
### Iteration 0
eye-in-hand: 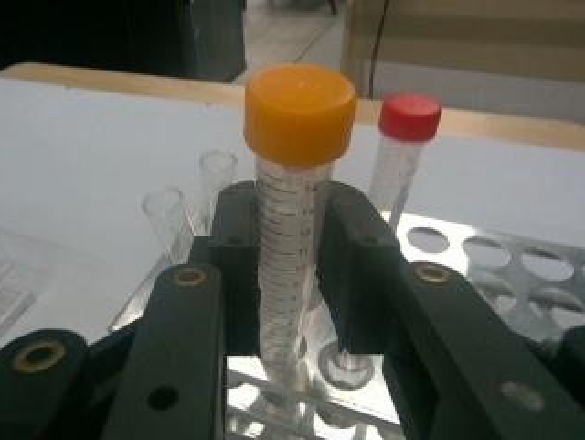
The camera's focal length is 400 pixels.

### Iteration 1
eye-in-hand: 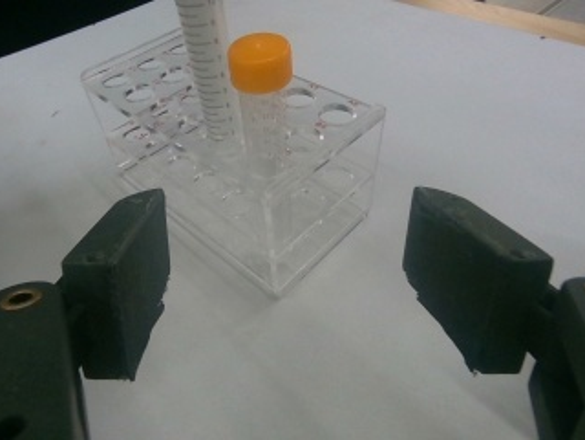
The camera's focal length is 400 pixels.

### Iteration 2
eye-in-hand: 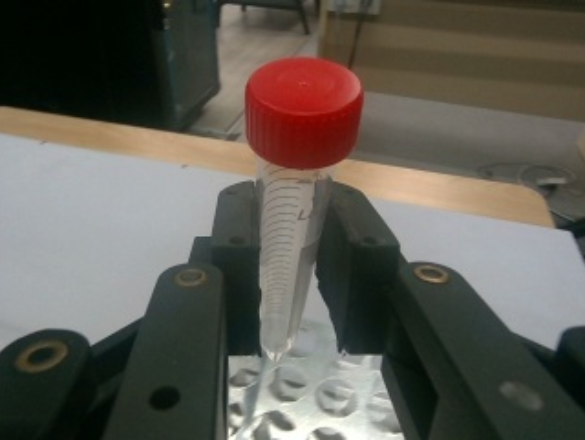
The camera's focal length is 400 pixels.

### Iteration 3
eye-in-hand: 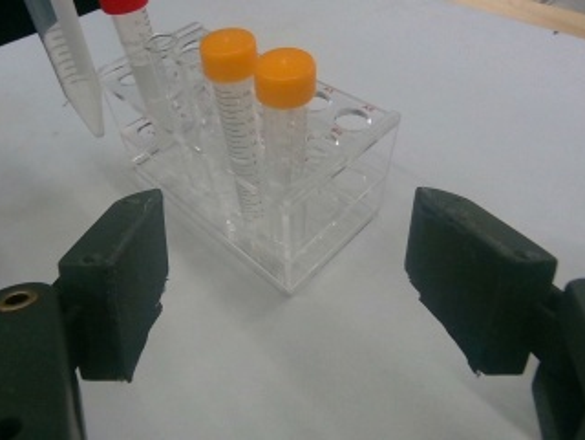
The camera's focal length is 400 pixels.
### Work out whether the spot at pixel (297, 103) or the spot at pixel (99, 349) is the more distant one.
The spot at pixel (297, 103)

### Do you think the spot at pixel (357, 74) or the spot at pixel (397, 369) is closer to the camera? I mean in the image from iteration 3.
The spot at pixel (397, 369)

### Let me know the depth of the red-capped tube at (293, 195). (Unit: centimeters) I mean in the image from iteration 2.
7.3 cm

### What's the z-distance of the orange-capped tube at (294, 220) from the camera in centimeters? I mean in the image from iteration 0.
7.8 cm

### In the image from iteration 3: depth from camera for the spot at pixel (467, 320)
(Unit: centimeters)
8.4 cm

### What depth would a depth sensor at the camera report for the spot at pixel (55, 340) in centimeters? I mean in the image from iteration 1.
5.6 cm

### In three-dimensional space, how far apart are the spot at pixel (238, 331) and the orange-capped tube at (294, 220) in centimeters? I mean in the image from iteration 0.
2.5 cm

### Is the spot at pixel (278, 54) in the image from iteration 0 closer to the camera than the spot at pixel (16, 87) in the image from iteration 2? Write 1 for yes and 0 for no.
0

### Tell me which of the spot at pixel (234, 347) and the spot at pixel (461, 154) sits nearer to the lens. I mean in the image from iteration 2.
The spot at pixel (234, 347)

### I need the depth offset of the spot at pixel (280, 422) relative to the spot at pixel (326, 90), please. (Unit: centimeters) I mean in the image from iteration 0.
7.8 cm

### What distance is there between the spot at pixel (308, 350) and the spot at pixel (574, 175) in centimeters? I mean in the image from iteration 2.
200.4 cm

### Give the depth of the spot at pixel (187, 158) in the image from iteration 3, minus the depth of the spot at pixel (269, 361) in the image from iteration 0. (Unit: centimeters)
11.1 cm

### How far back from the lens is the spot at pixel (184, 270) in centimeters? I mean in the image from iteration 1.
21.7 cm

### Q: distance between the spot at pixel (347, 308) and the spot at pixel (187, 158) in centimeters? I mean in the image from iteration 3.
12.2 cm

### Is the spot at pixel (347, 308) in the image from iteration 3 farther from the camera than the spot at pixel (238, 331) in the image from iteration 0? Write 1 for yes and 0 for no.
1

